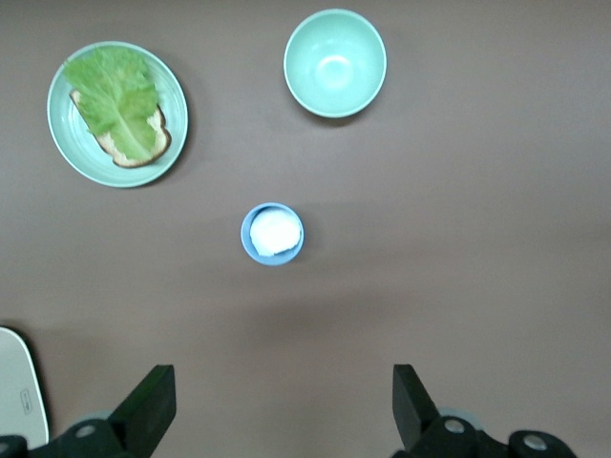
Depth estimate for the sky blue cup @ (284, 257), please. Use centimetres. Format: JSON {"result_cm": 52.5}
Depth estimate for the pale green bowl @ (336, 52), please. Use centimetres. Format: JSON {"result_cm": 51.9}
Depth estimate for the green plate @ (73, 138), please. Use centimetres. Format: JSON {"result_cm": 53.7}
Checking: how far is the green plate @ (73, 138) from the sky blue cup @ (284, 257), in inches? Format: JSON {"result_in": 14.0}
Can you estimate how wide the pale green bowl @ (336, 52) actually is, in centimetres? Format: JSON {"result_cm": 13.7}
